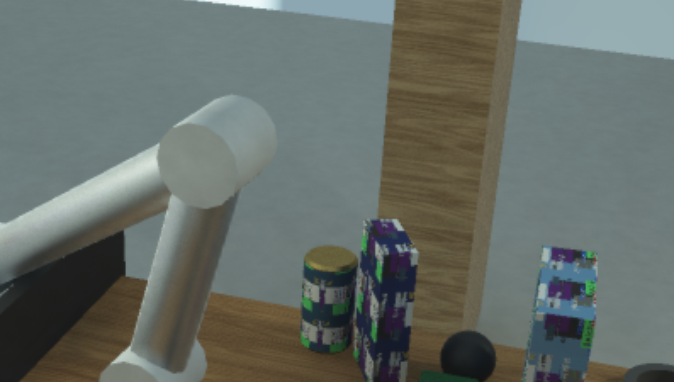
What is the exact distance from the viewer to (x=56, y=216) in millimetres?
1174

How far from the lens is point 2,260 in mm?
1264

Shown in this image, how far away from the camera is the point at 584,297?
116.2 cm

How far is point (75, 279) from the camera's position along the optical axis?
1421 millimetres

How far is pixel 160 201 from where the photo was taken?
3.519 ft

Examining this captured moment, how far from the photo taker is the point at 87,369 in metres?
1.344

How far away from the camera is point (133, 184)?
107.8cm

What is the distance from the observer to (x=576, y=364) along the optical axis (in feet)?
3.746

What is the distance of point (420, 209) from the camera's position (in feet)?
8.405
